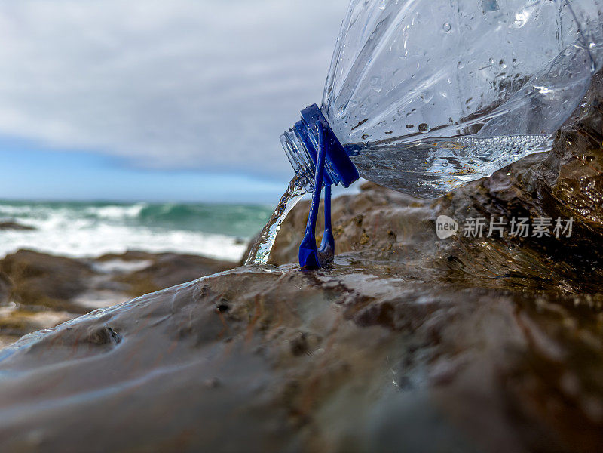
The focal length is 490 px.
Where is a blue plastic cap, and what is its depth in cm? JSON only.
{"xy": [332, 146], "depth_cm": 21.6}
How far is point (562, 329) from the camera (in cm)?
12.4
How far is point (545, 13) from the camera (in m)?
0.23
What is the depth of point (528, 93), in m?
0.24
